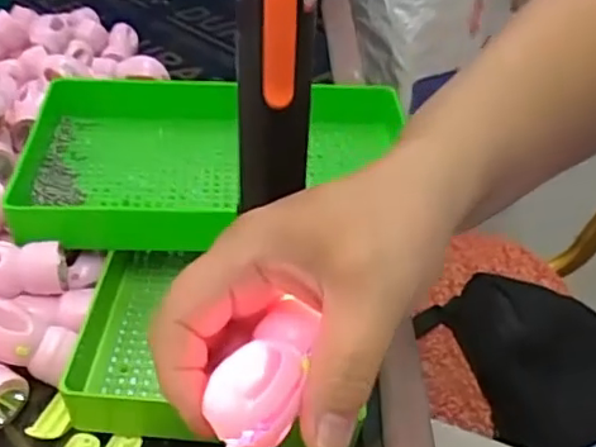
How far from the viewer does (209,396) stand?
0.243 meters

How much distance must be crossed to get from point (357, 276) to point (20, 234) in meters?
0.231

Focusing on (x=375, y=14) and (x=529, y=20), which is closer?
(x=529, y=20)

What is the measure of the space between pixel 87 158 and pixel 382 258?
29.1 centimetres

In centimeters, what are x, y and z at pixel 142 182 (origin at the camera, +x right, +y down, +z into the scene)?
(-10.2, -2.6, 45.5)

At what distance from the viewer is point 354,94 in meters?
0.517

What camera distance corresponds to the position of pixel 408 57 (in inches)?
39.72

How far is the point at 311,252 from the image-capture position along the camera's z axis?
9.93 inches

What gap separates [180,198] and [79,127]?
11.3 centimetres

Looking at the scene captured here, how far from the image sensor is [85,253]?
0.413m

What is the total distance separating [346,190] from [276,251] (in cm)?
4.1

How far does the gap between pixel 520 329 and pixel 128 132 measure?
1.555 feet

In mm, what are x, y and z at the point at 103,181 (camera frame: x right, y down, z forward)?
(-127, -27, 454)

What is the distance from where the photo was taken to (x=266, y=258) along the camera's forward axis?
0.254 metres

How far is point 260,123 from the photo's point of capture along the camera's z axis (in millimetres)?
320

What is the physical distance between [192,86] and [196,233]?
147 millimetres

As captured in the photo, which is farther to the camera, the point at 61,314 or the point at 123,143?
the point at 123,143

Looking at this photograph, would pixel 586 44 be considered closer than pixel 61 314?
Yes

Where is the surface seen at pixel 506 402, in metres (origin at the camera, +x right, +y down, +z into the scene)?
(0.199, 0.172, 0.678)

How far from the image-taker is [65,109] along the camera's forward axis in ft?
1.652

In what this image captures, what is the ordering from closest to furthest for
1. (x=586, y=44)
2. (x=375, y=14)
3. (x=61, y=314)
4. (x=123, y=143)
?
1. (x=586, y=44)
2. (x=61, y=314)
3. (x=123, y=143)
4. (x=375, y=14)

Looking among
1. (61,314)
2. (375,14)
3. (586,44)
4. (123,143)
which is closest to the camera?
(586,44)

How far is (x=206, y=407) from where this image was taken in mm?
242
